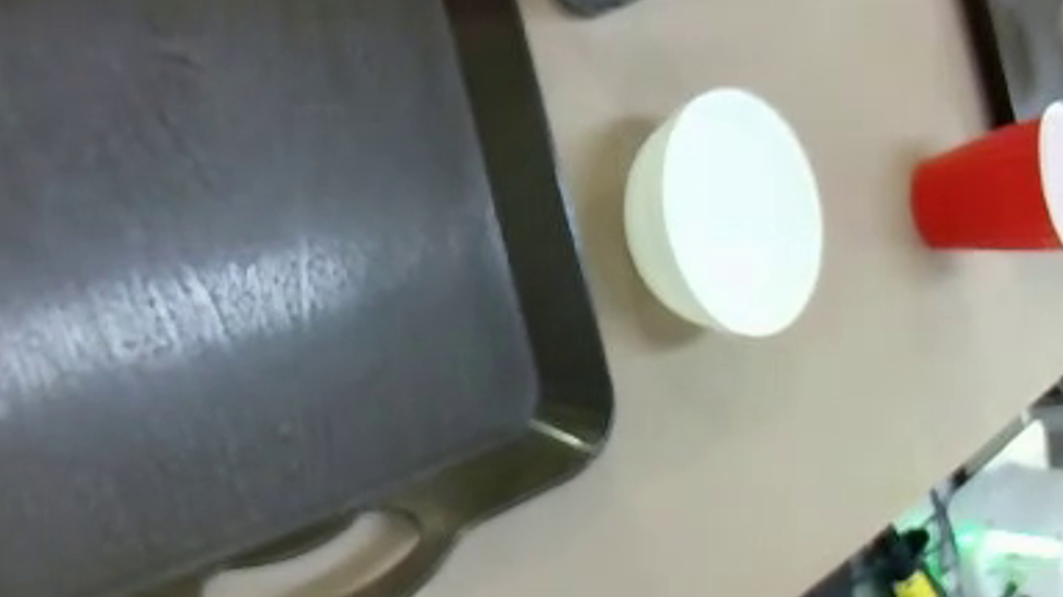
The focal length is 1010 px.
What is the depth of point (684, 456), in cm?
47.3
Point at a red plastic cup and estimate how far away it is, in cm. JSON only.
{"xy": [1019, 187], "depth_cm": 53.5}
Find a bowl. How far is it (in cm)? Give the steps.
Position in the image: (725, 223)
Opposite edges: (724, 90), (724, 331)
Span in the image = 331 - 90 = 241 px
Real span ~ 11.2 cm
Distance = focal length * real span / span in the image = 1010 * 11.2 / 241 = 46.9 cm
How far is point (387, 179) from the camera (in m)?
0.396
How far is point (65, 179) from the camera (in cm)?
31.8
